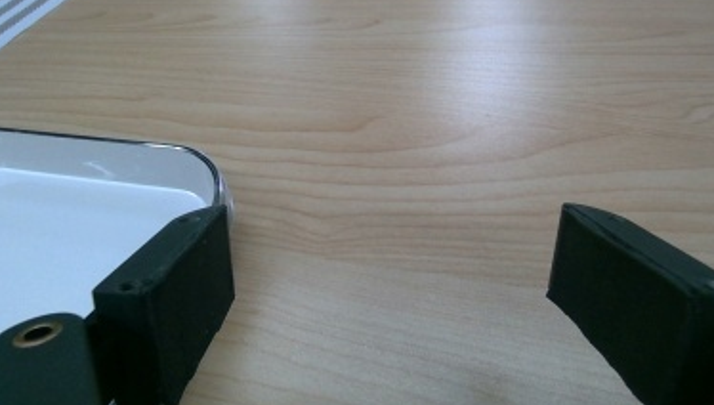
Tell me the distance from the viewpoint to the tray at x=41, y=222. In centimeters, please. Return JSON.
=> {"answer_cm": 17.5}
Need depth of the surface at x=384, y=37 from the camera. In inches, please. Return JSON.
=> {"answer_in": 10.1}
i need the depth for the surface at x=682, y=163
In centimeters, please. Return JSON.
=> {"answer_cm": 17.5}
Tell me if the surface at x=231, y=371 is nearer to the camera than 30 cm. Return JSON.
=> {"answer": true}
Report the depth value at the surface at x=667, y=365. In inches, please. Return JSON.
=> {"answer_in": 2.6}
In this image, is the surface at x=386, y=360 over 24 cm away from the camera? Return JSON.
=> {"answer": false}
